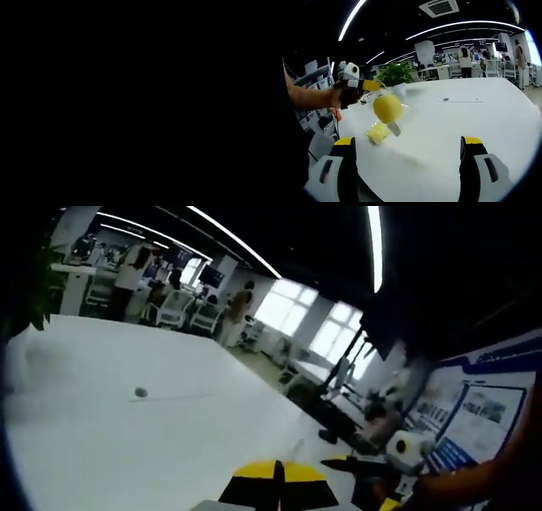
true distance the point at <424, 59> to the white table located at <475, 122> (cm) ... 552
the white table located at <475, 122> depth (from camera) (cm) ... 28
the flatter yellow block located at <378, 133> z-depth (cm) ... 35
spatial distance the flatter yellow block located at <378, 133> to the potted plant located at <395, 75> (cm) ... 52
